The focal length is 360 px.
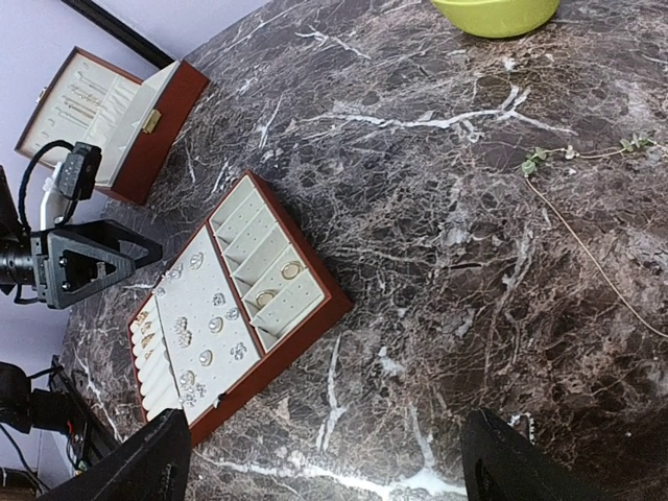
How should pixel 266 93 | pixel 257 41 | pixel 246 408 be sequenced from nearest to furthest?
pixel 246 408 < pixel 266 93 < pixel 257 41

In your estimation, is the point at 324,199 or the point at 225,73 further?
the point at 225,73

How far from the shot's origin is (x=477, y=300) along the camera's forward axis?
17.2 centimetres

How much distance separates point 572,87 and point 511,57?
0.053 m

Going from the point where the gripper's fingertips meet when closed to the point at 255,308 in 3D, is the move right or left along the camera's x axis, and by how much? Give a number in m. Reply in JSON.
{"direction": "left", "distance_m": 0.046}

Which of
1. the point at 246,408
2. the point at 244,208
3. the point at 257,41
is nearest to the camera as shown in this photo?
the point at 246,408

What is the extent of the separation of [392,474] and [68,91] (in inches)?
29.74

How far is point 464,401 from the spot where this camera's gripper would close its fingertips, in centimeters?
9.6

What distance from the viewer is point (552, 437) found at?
4.92 inches

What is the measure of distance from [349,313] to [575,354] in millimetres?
130

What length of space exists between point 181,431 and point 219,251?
0.197 meters

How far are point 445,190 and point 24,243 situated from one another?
37.3 centimetres

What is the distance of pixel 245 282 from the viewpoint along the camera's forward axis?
0.250m

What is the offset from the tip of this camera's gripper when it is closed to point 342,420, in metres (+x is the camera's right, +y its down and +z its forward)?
(0.010, 0.045, 0.097)

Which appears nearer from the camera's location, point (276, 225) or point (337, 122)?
point (276, 225)

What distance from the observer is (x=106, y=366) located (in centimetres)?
38.9

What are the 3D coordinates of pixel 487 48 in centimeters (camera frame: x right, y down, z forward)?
(12.3, -15.3, 22.1)

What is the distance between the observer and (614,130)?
0.491 ft

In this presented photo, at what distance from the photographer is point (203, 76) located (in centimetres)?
50.4

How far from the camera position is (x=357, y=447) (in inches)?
7.03

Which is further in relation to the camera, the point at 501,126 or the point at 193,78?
the point at 193,78

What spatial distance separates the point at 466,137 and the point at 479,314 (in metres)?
0.113

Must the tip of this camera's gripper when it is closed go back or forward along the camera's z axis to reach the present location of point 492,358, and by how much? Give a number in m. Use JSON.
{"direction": "forward", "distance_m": 0.063}

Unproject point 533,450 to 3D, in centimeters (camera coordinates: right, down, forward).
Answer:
(4.9, 4.7, 6.5)

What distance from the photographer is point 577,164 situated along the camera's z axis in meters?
0.160

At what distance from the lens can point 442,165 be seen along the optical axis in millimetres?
213

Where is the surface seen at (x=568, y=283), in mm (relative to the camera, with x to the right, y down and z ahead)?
(119, 16, 146)
